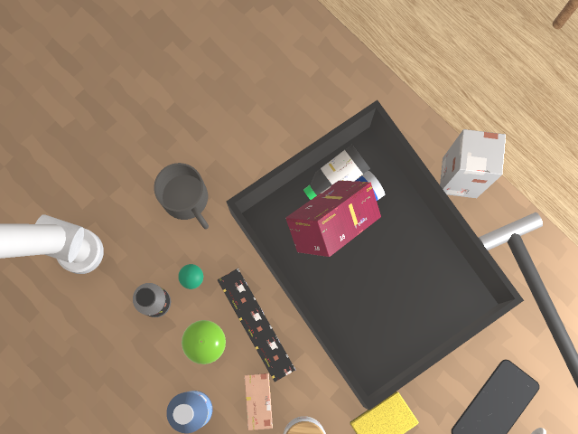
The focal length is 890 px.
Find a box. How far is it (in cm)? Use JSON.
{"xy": [256, 325], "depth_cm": 148.1}
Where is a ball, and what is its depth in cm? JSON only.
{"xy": [191, 276], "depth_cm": 148.7}
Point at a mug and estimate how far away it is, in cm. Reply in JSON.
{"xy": [181, 192], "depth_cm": 155.1}
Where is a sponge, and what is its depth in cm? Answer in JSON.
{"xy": [386, 418], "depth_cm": 145.9}
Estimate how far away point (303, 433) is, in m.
1.378
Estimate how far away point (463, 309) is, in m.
1.516
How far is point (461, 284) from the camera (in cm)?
152.3
